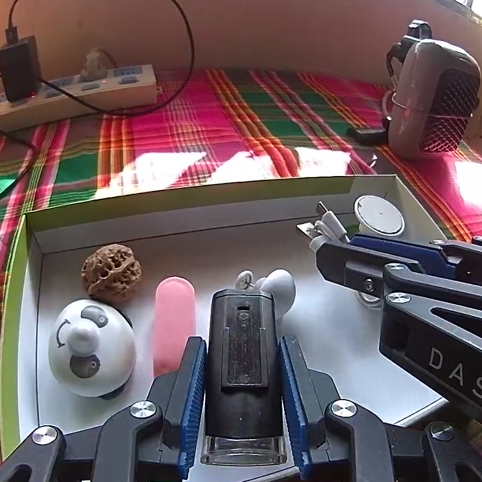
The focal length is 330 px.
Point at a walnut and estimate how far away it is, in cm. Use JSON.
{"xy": [111, 273], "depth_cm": 14.5}
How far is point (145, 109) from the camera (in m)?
0.307
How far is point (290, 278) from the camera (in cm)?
15.9
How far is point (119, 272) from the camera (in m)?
0.147
